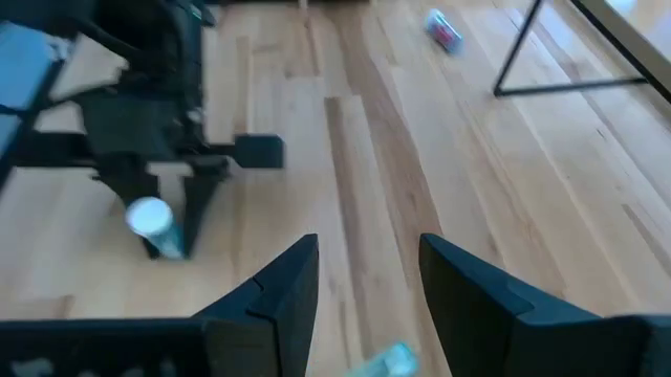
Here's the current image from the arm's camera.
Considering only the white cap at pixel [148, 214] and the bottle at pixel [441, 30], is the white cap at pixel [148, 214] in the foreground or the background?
the foreground
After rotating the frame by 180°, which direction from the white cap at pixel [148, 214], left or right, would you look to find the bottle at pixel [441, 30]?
left
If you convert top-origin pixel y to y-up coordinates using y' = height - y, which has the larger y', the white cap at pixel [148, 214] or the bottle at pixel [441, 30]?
the bottle
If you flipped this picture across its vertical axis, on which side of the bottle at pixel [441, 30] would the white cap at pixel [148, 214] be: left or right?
right
